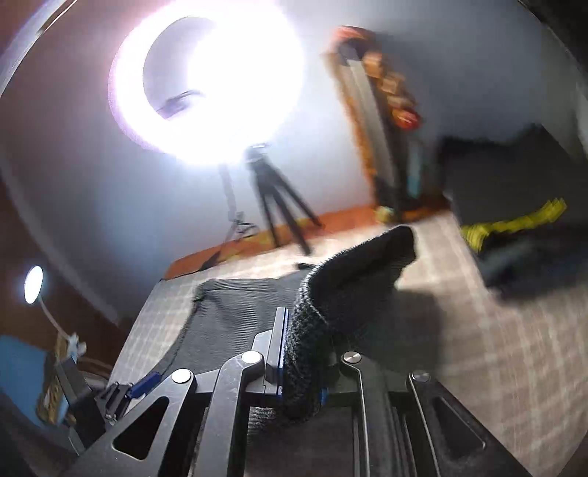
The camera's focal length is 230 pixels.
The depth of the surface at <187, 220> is 19 in.
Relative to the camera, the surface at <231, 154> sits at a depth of 13 in.
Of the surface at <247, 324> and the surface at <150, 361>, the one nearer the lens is the surface at <247, 324>.
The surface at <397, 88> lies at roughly 8 in from the camera.
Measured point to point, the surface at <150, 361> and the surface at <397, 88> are 24 in apart.
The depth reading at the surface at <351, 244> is 14 in.
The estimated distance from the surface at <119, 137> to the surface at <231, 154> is 13 in.
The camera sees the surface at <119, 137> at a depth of 14 in.
